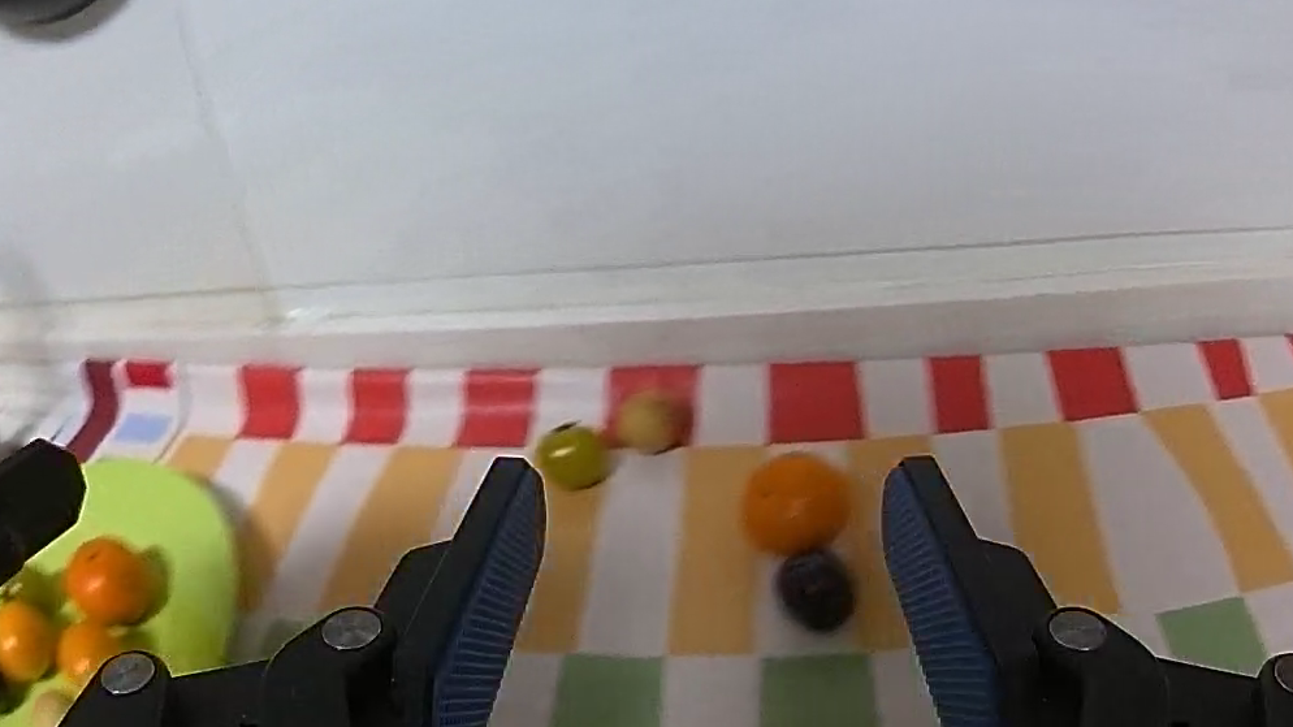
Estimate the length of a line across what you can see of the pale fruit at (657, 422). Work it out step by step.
Real size: about 3.5 cm
Endpoints: (613, 416), (690, 427)
Size in pixels = sqrt((690 - 613)^2 + (427 - 416)^2) = 78 px
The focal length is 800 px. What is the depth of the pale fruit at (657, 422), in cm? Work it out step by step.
Depth = focal length * real size / size in pixels = 800 * 3.5 / 78 = 35.9 cm
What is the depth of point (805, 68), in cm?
32.3
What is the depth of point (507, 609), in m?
0.097
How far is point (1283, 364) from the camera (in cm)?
34.2
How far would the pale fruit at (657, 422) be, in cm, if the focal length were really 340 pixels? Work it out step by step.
Depth = focal length * real size / size in pixels = 340 * 3.5 / 78 = 15.3 cm
